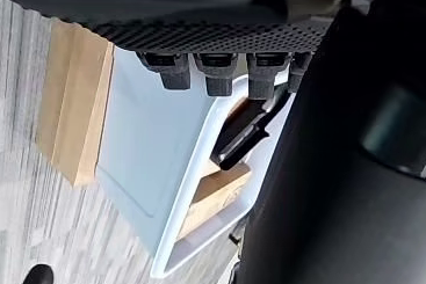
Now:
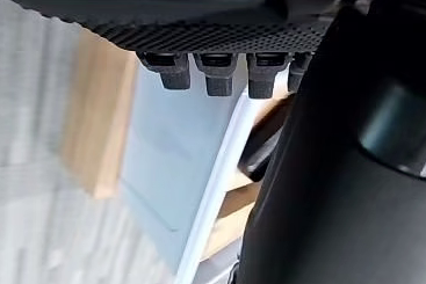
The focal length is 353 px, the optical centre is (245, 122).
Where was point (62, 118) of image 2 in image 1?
[39, 109]
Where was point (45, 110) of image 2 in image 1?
[22, 102]
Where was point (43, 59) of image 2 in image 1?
[19, 54]
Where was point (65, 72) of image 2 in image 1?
[41, 65]
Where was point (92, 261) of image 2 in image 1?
[71, 238]
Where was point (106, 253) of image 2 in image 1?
[84, 230]
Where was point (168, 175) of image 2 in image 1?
[146, 167]
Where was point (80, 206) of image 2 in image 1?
[59, 189]
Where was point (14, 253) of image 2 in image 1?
out of view
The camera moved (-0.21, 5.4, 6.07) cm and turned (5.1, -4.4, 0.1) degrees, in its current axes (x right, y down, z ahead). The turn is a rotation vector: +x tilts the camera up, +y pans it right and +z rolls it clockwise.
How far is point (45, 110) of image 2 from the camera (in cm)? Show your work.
In image 1: (22, 102)
Lens distortion: small
Without the rotation = (22, 102) rotated by (-5.1, 4.4, -0.1) degrees = (58, 134)
Parallax in y = 134 - 110 = 24 px
Pixels from centre = 134 - 122 = 12 px
Depth = (focal length * move down - pixels from centre * move ahead) / parallax = (353 * 5.4 - 12 * 6.07) / 24 = (1906.2 - 72.84) / 24 = 1833.36 / 24 = 76.4 cm
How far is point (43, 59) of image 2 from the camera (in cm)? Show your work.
In image 1: (19, 54)
Lens distortion: small
Without the rotation = (19, 54) rotated by (-5.1, 4.4, -0.1) degrees = (58, 89)
Parallax in y = 89 - 59 = 30 px
Pixels from centre = 89 - 122 = -33 px
Depth = (focal length * move down - pixels from centre * move ahead) / parallax = (353 * 5.4 - (-33) * 6.07) / 30 = (1906.2 - (-200.31)) / 30 = 2106.51 / 30 = 70.2 cm
